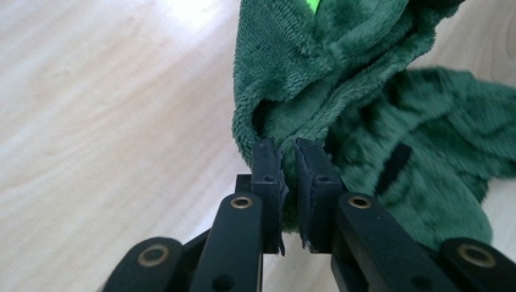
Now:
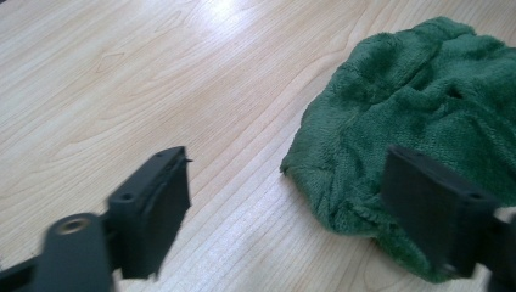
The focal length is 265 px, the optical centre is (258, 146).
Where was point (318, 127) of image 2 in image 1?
moved
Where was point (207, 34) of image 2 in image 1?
[166, 44]
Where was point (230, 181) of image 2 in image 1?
[202, 221]
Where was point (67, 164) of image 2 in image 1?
[5, 214]
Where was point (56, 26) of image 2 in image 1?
out of view
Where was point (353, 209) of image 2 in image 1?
moved
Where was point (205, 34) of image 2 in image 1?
[163, 44]
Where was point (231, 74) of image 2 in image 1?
[196, 91]
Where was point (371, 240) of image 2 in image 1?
hidden
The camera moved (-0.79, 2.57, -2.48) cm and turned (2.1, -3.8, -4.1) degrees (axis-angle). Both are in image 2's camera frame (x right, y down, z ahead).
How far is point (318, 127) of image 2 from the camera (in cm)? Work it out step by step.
In image 1: it moved, so can't triangulate
Estimated depth ≈ 15.9 cm
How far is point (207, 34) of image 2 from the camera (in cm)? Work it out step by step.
In image 1: (166, 44)
Lens distortion: small
With the camera's turn undone = (166, 44) rotated by (-2.1, 3.8, 4.1) degrees = (193, 51)
Disparity in y = 51 − 34 = 17 px
Pixels from centre = 51 − 146 = -95 px
Depth = (focal length × move down − pixels from centre × move ahead) / disparity = (265 × 2.57 − (-95) × (-2.48)) / 17 = (681.05 − 235.6) / 17 = 445.45 / 17 = 26.2 cm
